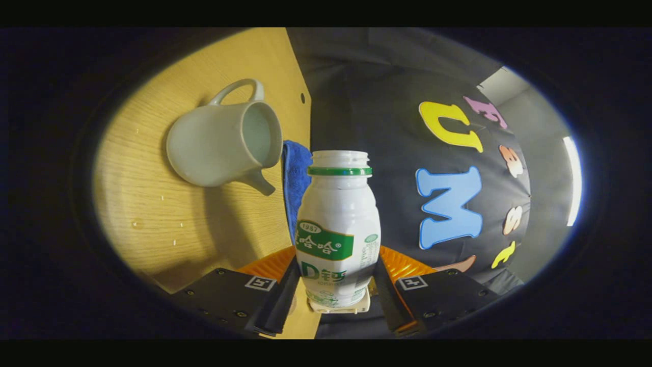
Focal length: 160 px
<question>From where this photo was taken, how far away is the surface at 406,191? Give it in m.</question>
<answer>It's roughly 0.473 meters from the lens.</answer>
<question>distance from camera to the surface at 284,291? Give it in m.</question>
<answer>Somewhere near 0.074 meters.</answer>
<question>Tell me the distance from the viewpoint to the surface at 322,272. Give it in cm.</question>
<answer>Approximately 9.5 centimeters.</answer>
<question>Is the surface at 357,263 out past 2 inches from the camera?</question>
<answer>yes</answer>
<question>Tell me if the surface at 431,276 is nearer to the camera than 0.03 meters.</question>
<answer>no</answer>
